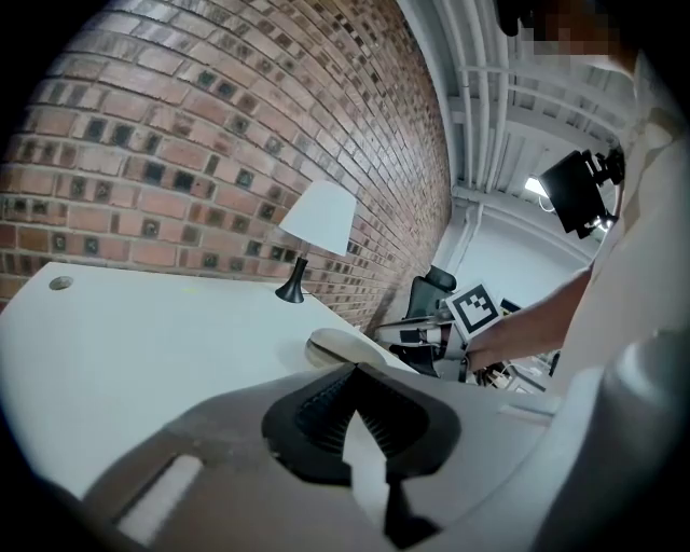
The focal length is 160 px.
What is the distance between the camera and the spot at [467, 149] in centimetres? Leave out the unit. 125.2
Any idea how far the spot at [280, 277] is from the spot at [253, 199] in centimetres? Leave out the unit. 28.5
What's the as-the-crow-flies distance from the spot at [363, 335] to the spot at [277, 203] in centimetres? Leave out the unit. 48.3
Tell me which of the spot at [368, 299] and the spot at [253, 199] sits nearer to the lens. spot at [253, 199]
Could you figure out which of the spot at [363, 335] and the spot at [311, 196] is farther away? spot at [363, 335]
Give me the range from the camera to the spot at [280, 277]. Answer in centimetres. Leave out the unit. 57.7
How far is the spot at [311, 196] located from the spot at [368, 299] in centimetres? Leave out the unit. 97.7
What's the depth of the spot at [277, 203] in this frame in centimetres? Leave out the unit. 45.0
